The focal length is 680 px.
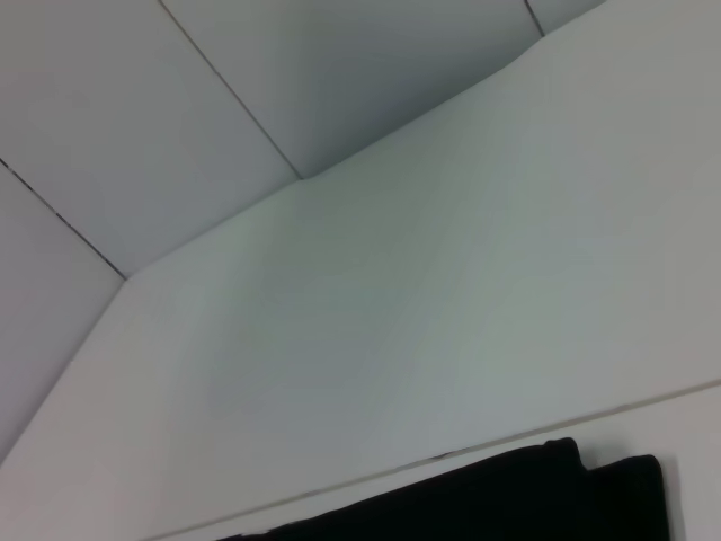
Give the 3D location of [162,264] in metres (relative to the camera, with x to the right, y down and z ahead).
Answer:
(-0.329, -0.014, 1.103)

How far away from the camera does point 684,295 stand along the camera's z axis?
408 millimetres

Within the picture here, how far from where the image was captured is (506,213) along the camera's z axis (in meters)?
0.593

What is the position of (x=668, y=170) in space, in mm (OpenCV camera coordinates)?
(220, -75, 502)

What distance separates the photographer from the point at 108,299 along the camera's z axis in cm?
112.9

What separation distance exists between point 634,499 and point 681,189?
0.243 m

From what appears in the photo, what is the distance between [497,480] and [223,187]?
0.745m

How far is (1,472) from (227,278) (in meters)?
0.377

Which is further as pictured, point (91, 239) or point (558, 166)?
point (91, 239)

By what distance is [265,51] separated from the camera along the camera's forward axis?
0.862m

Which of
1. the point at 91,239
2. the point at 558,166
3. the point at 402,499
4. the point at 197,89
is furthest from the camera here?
the point at 91,239

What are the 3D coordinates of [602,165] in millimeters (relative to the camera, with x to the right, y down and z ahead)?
(191, -88, 558)

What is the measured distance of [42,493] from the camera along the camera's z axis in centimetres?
76.1

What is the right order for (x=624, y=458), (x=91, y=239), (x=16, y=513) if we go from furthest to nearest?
(x=91, y=239)
(x=16, y=513)
(x=624, y=458)

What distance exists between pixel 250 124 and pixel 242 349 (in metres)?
0.362

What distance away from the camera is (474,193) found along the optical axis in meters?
0.653

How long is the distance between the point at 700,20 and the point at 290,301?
47.8 centimetres

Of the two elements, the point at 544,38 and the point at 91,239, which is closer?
the point at 544,38

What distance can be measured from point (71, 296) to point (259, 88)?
1.511 feet

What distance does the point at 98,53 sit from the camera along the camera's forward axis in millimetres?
898

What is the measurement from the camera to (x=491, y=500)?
362 mm

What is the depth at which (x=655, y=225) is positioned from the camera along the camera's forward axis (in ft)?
1.535

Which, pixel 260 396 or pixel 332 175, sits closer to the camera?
pixel 260 396
